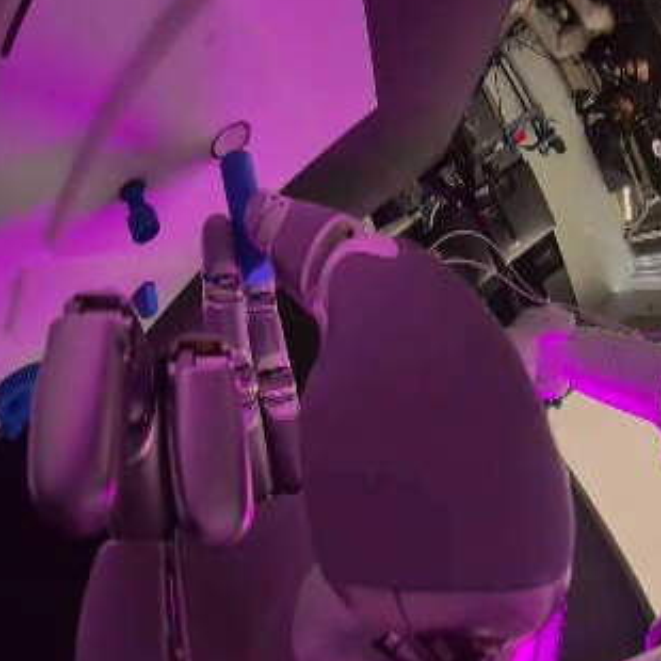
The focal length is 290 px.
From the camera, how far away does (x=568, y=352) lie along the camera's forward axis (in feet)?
1.194

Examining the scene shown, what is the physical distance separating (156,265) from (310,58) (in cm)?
14.5

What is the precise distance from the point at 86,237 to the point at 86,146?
45mm

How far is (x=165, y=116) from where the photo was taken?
0.085 meters

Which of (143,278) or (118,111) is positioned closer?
(118,111)

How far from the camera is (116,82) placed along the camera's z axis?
0.203 ft

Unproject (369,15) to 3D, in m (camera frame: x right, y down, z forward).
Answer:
(0.020, -0.125, 0.109)

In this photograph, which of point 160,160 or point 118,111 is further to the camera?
point 160,160

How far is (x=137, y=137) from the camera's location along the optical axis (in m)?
0.083

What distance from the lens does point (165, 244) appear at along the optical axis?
163 mm

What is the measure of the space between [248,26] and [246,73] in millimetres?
20

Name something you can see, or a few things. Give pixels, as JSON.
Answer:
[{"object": "board", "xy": [137, 5]}, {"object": "peg", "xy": [242, 201]}]

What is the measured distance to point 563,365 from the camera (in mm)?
368

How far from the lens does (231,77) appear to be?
0.309 feet

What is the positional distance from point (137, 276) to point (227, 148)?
0.098 metres

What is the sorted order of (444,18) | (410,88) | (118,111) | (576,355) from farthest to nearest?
(576,355) → (410,88) → (444,18) → (118,111)

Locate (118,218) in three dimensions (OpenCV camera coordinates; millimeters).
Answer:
(-100, -42, 109)

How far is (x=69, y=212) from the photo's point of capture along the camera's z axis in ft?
0.275
